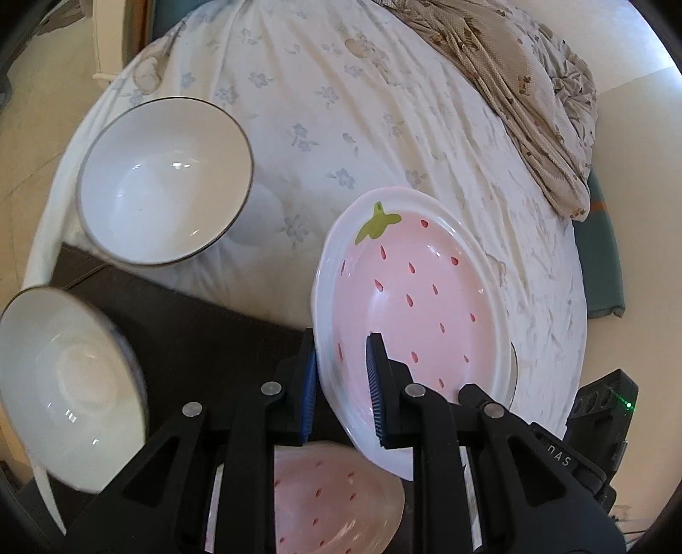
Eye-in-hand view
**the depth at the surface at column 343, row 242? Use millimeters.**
about 139 millimeters

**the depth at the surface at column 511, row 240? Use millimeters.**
about 389 millimeters

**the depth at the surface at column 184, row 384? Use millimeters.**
about 146 millimeters

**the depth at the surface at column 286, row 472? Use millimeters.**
about 149 millimeters

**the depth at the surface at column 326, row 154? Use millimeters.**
about 240 millimeters

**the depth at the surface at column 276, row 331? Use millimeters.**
about 189 millimeters

